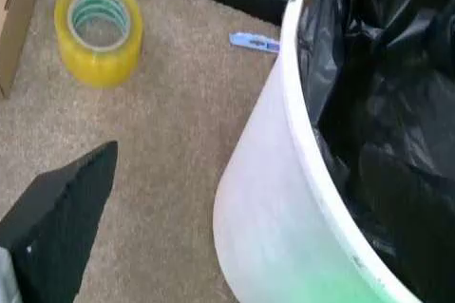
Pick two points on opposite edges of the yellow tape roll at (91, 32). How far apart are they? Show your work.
True size ≈ 11.7 cm
Edge pixels: (56, 32), (142, 32)
Size in the image = 142 - 56 = 86 px
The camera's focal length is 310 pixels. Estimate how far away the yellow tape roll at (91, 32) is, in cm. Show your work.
Depth = focal length * true size / size in the image = 310 * 11.7 / 86 = 42.2 cm
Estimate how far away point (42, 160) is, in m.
0.398
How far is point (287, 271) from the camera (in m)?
0.265
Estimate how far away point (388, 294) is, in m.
0.164
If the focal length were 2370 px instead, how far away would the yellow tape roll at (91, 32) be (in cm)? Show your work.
Depth = focal length * true size / size in the image = 2370 * 11.7 / 86 = 322.4 cm
